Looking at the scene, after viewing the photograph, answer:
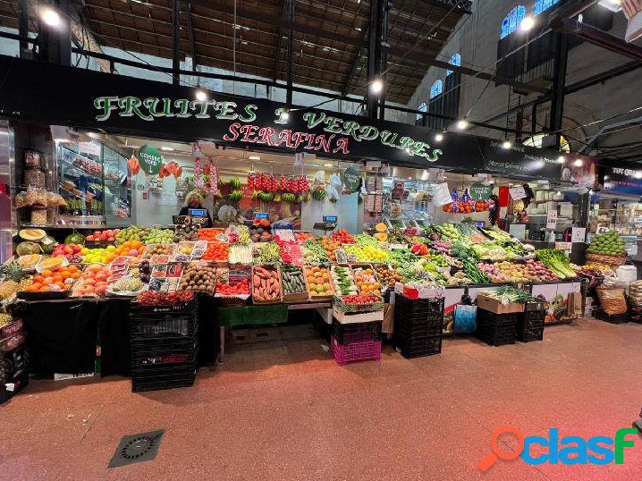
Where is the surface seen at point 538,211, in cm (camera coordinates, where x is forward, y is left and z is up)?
(993, -770, 103)

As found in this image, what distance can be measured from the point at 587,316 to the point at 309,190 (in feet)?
23.5

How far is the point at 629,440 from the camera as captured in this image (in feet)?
8.27

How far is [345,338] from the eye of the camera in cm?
379

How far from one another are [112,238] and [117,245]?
20cm

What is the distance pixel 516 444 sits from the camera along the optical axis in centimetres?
241

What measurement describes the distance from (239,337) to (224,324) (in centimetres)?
102

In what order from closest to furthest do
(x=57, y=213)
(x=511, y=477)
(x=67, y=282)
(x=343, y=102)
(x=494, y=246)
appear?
(x=511, y=477)
(x=67, y=282)
(x=57, y=213)
(x=494, y=246)
(x=343, y=102)

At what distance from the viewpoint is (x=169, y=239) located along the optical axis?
196 inches

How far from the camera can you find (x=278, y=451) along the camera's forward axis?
7.43 feet

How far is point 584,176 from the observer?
27.0 feet

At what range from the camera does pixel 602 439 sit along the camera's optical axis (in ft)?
8.23

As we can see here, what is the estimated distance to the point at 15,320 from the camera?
296 centimetres

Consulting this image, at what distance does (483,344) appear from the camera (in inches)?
182

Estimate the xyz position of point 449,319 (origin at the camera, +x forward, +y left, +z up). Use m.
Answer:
(4.84, -2.21, -1.36)

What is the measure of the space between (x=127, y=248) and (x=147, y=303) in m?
1.93

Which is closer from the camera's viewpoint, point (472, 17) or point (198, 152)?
point (198, 152)

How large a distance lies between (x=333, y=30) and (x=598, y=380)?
9.36m

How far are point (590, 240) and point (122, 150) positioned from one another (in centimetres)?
1381

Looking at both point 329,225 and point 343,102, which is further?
point 343,102

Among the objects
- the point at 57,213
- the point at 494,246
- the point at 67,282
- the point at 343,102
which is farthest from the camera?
the point at 343,102

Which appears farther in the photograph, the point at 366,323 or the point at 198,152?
the point at 198,152

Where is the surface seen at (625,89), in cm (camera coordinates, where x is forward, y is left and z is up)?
(850, -919, 455)
